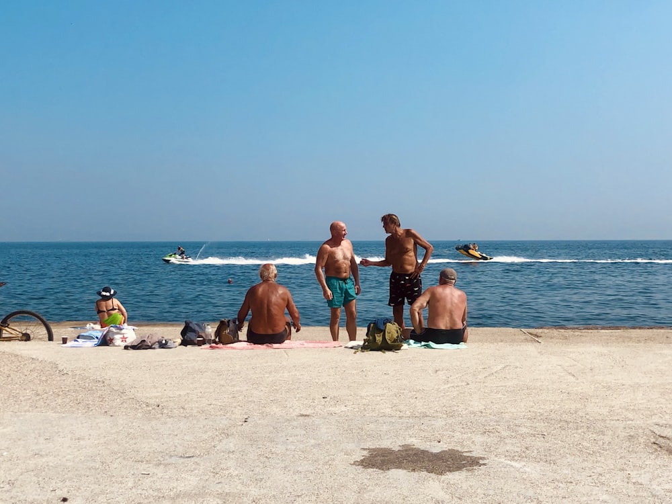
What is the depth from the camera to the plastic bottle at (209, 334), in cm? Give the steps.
Edge pixels: (208, 323), (209, 343)
Actual size across the line of sight ≈ 27.4 cm
Apparent size = √((209 − 208)² + (343 − 323)²) = 20 px
Focal length ≈ 590 px
Depth = focal length × actual size ÷ apparent size = 590 × 27.4 ÷ 20 = 808.3 cm
